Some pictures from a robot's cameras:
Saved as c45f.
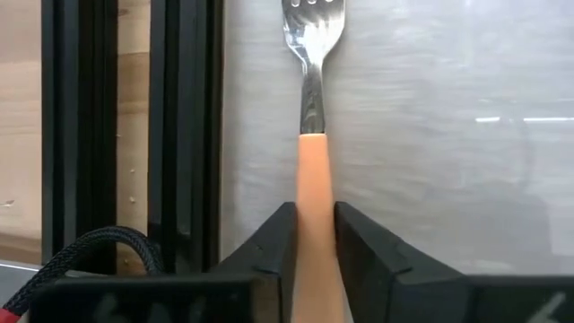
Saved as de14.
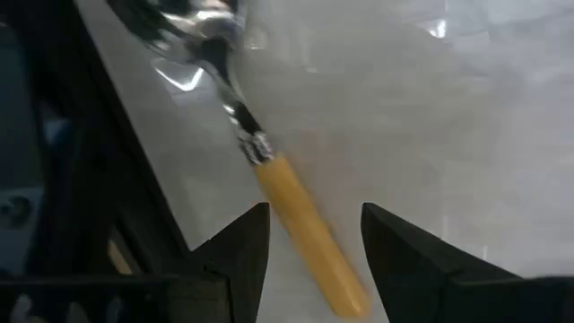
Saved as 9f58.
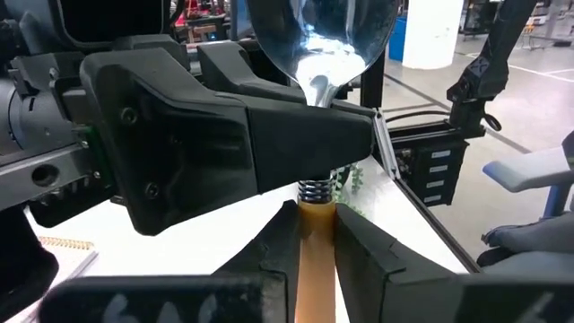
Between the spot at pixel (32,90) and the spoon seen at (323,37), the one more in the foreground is the spoon seen at (323,37).
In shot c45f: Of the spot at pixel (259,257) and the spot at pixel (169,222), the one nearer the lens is the spot at pixel (259,257).
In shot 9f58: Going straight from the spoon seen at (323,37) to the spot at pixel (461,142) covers 792 millimeters.
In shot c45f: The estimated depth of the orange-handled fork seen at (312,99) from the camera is 94 millimeters.
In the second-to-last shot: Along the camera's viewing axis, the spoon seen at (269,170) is 103 millimeters out.
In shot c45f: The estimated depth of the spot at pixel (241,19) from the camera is 103 millimeters.
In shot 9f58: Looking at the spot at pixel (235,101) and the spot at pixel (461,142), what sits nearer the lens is the spot at pixel (235,101).
